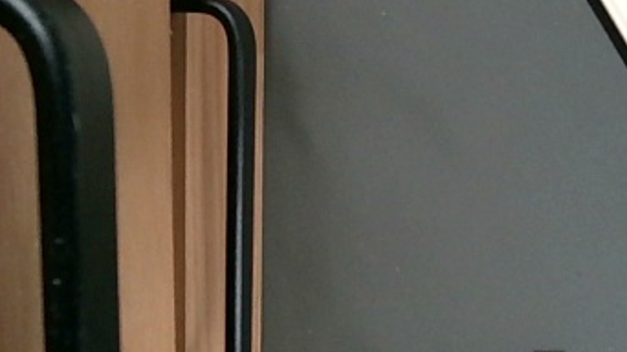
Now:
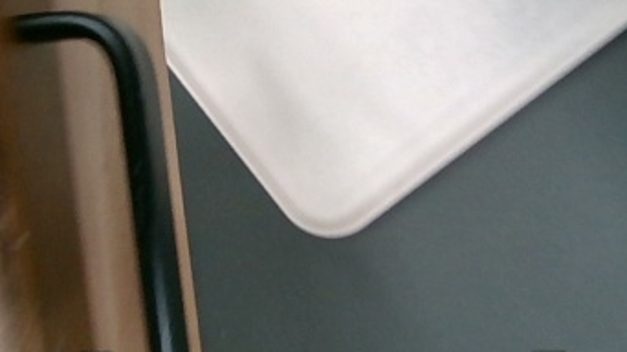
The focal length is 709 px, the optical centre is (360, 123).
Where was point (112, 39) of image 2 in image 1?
moved
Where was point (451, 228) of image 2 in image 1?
out of view
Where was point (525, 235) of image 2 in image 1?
out of view
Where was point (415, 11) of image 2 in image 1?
out of view
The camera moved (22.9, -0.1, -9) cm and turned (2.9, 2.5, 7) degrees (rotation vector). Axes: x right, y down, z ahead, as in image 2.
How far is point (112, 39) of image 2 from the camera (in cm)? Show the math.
Match in image 1: it moved, so can't triangulate
Depth ~ 16.4 cm
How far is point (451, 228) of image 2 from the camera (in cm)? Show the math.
Match in image 1: out of view, so can't triangulate
Depth ~ 44.2 cm
